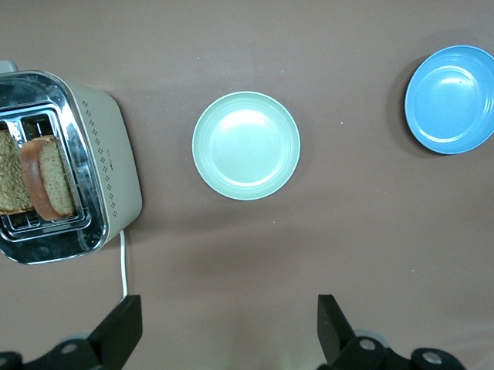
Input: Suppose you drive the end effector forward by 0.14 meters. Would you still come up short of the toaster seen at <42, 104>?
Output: Yes
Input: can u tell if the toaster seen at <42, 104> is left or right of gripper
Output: left
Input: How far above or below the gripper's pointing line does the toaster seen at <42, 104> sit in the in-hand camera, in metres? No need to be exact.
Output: up by 0.15
